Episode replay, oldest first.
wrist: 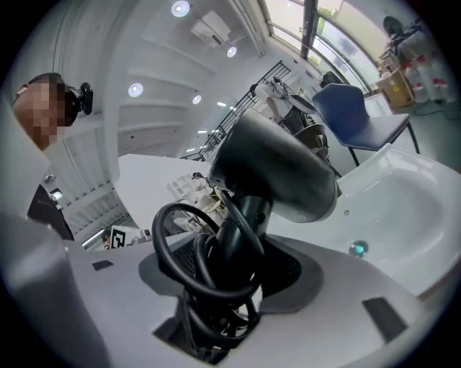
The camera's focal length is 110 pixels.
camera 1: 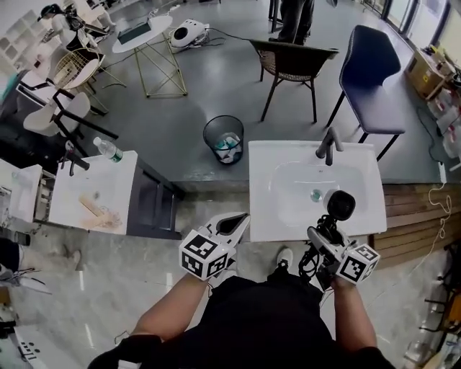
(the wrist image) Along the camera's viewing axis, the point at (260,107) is four hundred seventy centimetres out.
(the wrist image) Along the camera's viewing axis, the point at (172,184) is three hundred forty-four centimetres out.
